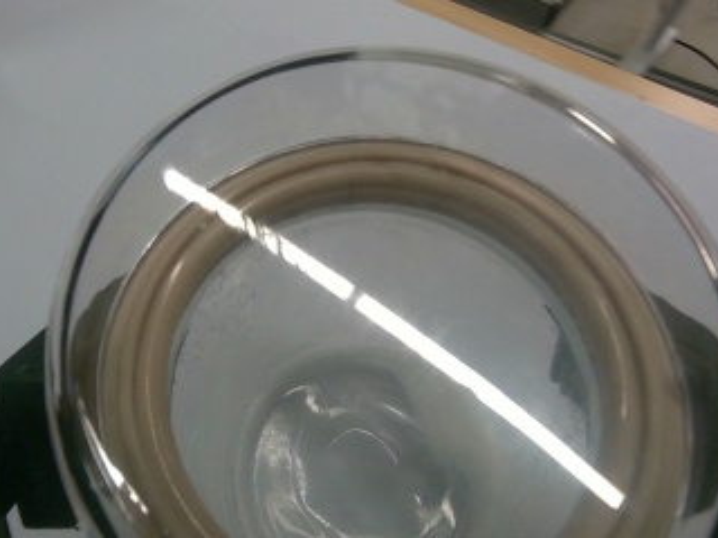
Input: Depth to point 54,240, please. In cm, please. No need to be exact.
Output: Looks like 19 centimeters.
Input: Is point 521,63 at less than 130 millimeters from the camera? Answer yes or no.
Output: no
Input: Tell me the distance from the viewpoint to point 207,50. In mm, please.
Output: Roughly 271 millimeters from the viewpoint.
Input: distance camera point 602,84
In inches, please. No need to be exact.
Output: The camera is 11 inches from point 602,84.
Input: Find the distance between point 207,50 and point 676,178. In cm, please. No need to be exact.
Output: Looks like 25 centimeters.
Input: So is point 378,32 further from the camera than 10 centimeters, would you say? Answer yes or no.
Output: yes
